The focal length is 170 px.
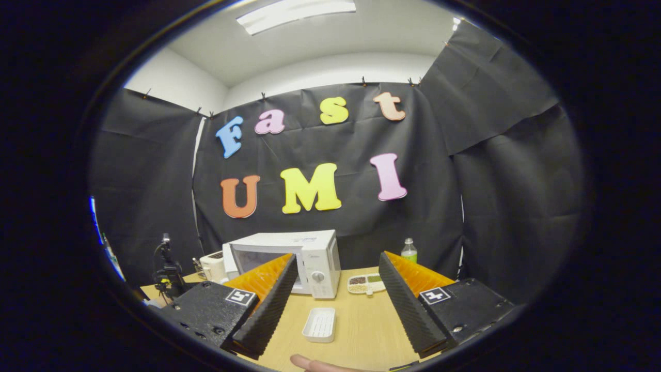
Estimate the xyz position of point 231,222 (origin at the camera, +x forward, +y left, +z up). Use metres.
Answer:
(0.958, 0.706, -0.262)

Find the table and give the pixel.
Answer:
[361, 330]

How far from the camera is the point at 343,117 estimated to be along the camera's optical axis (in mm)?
988

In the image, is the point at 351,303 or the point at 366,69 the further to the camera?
the point at 366,69

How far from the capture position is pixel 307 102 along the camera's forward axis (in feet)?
3.403

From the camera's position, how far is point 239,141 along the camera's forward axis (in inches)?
40.81

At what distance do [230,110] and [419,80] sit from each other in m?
1.660

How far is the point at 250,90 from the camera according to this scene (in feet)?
5.300

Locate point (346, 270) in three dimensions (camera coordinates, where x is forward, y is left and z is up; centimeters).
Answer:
(73.1, -6.9, -46.8)

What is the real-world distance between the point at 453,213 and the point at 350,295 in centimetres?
74.9

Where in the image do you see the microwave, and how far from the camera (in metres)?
(317,265), 0.467 metres

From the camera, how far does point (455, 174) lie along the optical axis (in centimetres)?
77.5

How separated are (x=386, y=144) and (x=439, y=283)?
3.145ft

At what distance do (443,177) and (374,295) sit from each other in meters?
0.790

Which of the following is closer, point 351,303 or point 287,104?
point 351,303

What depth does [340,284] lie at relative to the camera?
581 mm

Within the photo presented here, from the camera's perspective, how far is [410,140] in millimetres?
874

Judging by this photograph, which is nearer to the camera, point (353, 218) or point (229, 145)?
point (353, 218)

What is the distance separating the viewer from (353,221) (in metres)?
0.886
